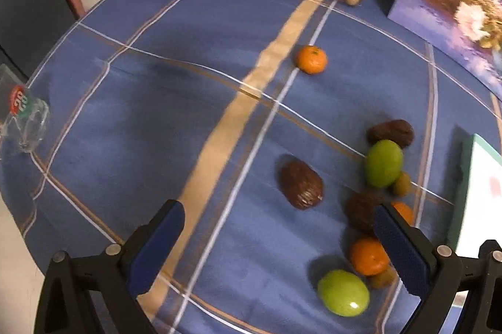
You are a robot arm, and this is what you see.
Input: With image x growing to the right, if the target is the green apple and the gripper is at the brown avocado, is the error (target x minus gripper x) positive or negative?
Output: Positive.
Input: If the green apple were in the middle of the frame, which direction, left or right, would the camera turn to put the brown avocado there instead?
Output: Left.
